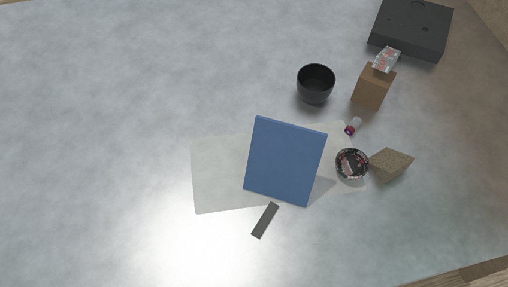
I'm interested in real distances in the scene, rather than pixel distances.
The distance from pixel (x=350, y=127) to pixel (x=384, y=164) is 13.0 cm.
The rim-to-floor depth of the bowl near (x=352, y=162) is 4.1 cm.
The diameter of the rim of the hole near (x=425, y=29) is 2.0 cm.
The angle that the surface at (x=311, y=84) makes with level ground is 0°.
